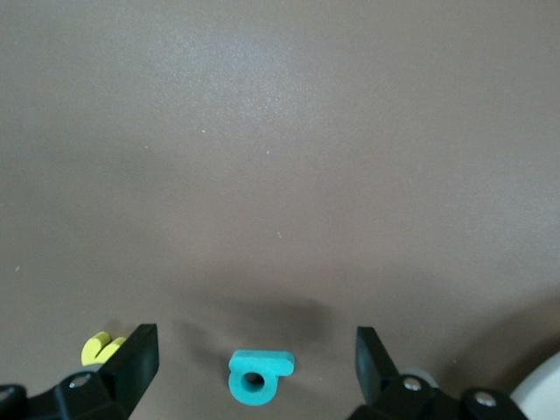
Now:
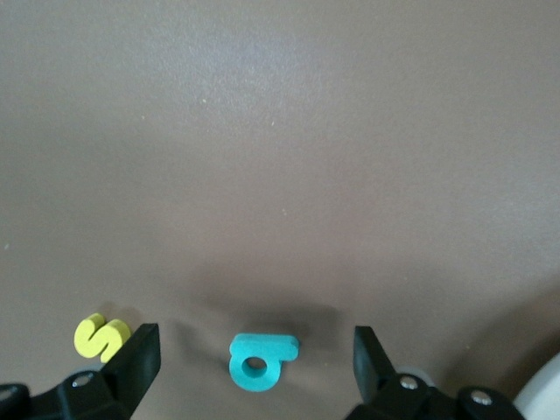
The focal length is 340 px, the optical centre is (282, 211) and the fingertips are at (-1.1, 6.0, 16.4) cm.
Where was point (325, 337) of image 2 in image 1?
[324, 342]
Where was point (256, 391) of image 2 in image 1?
[254, 405]
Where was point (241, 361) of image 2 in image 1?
[239, 377]
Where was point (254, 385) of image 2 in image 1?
[252, 399]
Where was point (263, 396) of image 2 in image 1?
[260, 410]
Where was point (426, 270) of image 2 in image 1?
[425, 276]
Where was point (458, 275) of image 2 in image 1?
[457, 280]
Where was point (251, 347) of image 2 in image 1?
[249, 364]
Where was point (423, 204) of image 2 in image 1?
[420, 212]
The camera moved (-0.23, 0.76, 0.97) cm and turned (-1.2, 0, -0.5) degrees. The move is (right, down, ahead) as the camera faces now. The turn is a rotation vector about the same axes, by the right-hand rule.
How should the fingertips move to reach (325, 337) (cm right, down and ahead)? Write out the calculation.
Same point in image 1: (324, 342)
Lens distortion: small
Corrected for the turn = (324, 342) rotated by (1.2, 0, 0.5) degrees = (323, 334)
Shift in y = 334 - 337 = -3 px, too small to triangulate
Estimated depth ≈ 16.1 cm
Right of the camera = (x - centre x) · depth / focal length = (325 - 282) · 16.1 / 340 = 2.0 cm
Down from the camera = (y - centre y) · depth / focal length = (337 - 211) · 16.1 / 340 = 6.0 cm
From the fingertips = (right, down, depth) - fingertips = (2.0, 6.0, 16.1) - (-1.1, 6.0, 16.4) = (3.1, 0.0, -0.3) cm
Between the fingers? maybe
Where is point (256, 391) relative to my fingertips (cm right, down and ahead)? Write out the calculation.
Same point in image 1: (254, 405)
Lens distortion: small
Corrected for the turn = (254, 405) rotated by (1.2, 0, 0.5) degrees = (253, 395)
Shift in y = 395 - 391 = 4 px, too small to triangulate
Estimated depth ≈ 16.5 cm
Right of the camera = (x - centre x) · depth / focal length = (256 - 282) · 16.5 / 340 = -1.3 cm
Down from the camera = (y - centre y) · depth / focal length = (391 - 211) · 16.5 / 340 = 8.7 cm
From the fingertips = (right, down, depth) - fingertips = (-1.3, 8.7, 16.5) - (-1.1, 6.0, 16.4) = (-0.2, 2.7, 0.1) cm
Between the fingers? no
